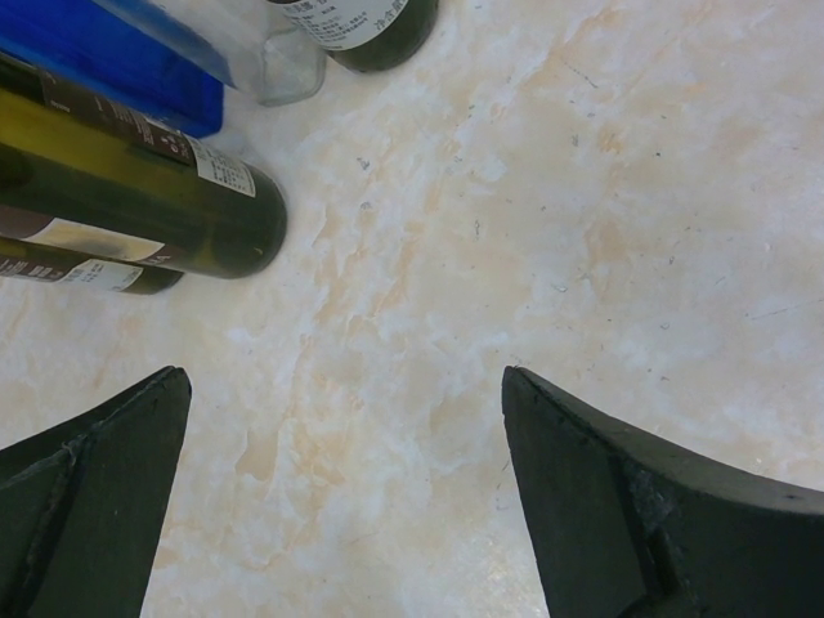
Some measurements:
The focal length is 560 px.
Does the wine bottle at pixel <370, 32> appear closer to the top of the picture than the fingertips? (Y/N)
Y.
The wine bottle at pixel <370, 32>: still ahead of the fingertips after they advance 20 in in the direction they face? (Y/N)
N.
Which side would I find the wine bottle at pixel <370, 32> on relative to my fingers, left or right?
Right.
